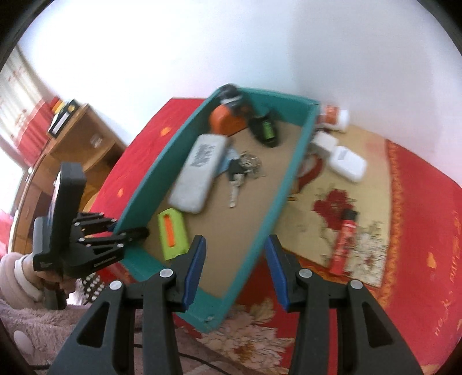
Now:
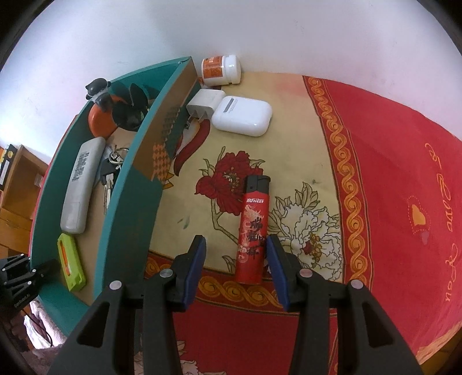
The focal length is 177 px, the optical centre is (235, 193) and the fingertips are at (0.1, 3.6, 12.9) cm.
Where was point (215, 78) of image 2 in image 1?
[330, 125]
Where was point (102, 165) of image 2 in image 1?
[230, 163]
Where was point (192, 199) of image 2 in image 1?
[309, 213]
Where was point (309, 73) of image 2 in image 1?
[390, 138]
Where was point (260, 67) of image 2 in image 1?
[360, 123]
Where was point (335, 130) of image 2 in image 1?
[398, 190]
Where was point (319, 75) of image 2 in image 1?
[396, 141]
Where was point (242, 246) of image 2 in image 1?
[337, 251]
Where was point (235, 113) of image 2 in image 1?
[344, 162]
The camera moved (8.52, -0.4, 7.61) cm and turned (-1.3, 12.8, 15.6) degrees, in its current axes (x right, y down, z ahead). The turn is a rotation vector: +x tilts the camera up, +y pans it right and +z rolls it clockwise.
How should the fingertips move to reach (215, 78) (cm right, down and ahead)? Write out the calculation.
Same point in image 1: (330, 125)
Lens distortion: too large to triangulate
Estimated depth ≈ 18.2 cm
Right of the camera ≈ -2.4 cm
Down from the camera ≈ -14.0 cm
Offset = (right, down, depth) - fingertips = (-2.4, -14.0, 18.2) - (0.1, 3.6, 12.9) = (-2.5, -17.6, 5.3) cm
Would the fingertips close on that exact spot? no
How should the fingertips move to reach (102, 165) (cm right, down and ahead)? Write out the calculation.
Same point in image 1: (230, 163)
Lens distortion: too large to triangulate
Estimated depth ≈ 16.4 cm
Right of the camera ≈ -15.5 cm
Down from the camera ≈ -3.3 cm
Offset = (right, down, depth) - fingertips = (-15.5, -3.3, 16.4) - (0.1, 3.6, 12.9) = (-15.6, -6.9, 3.5) cm
Would the fingertips close on that exact spot? no
